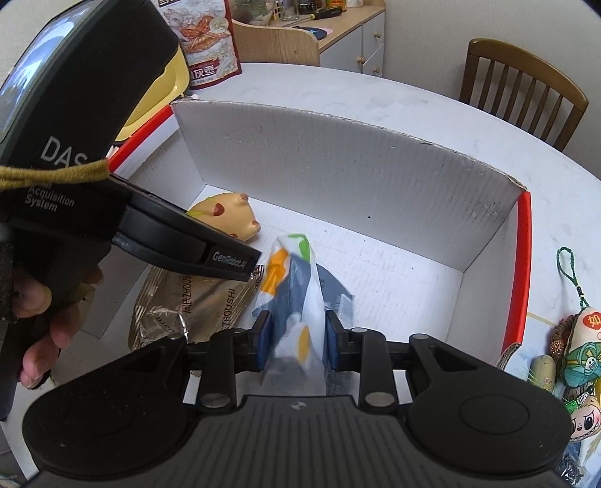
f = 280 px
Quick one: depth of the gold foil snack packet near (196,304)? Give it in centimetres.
17.5 centimetres
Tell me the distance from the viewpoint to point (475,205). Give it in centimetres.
15.0 centimetres
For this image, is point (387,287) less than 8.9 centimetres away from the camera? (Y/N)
N
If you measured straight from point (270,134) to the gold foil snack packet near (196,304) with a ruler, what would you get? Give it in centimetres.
13.1 centimetres
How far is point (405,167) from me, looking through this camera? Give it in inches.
6.3 inches
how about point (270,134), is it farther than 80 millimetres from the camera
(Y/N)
Y
